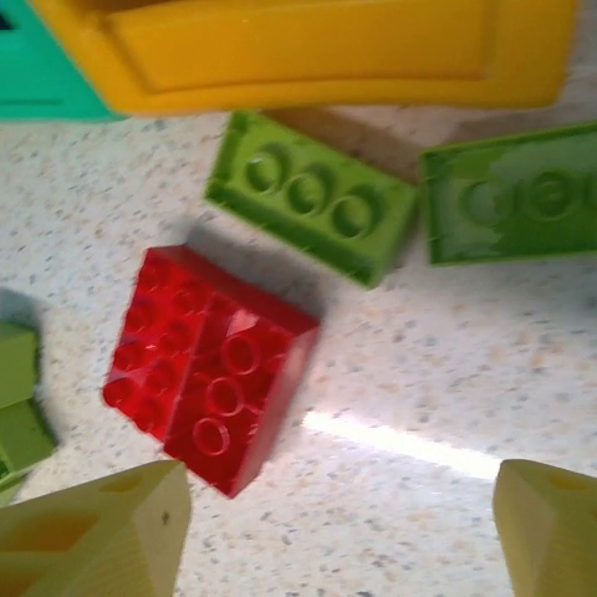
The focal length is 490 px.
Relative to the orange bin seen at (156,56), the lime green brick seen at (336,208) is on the right in the image.
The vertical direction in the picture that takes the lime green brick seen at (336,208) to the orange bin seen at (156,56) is up.
